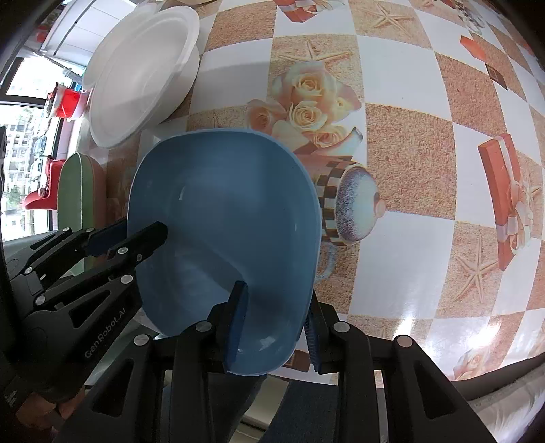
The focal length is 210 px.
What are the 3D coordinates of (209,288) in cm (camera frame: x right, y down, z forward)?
(-4.5, 4.1, 14.1)

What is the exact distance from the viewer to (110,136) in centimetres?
15.3

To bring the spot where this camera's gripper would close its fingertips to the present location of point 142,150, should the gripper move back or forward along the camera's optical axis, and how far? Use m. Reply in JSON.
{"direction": "forward", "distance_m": 0.046}

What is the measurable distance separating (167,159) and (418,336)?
0.226 meters

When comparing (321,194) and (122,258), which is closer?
(122,258)

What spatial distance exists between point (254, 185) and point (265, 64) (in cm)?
11.1

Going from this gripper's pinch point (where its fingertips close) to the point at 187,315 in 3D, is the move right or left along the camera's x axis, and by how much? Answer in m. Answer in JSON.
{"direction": "left", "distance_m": 0.065}

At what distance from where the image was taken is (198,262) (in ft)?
0.463

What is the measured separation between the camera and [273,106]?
0.136 metres

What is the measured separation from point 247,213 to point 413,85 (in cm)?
15.8

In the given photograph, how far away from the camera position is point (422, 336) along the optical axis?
12.2 cm

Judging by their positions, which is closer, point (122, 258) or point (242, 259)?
point (122, 258)

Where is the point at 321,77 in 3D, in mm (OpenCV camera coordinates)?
(36, -114, 123)

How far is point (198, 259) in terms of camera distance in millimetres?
141

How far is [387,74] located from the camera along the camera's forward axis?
4.23 inches

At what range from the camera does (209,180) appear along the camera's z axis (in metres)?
0.126

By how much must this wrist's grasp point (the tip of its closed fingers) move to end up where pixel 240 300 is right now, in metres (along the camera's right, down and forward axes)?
(-0.017, -0.003, -0.032)

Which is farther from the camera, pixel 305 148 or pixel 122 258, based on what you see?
pixel 305 148

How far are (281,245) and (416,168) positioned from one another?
0.344 ft

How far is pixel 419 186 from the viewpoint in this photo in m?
0.114

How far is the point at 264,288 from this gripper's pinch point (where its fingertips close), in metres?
0.007

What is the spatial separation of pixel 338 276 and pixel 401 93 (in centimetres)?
14.3

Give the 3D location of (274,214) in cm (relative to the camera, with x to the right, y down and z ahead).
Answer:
(0.0, -0.9, 11.7)

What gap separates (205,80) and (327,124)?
11.9 centimetres

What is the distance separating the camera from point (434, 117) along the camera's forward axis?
102mm
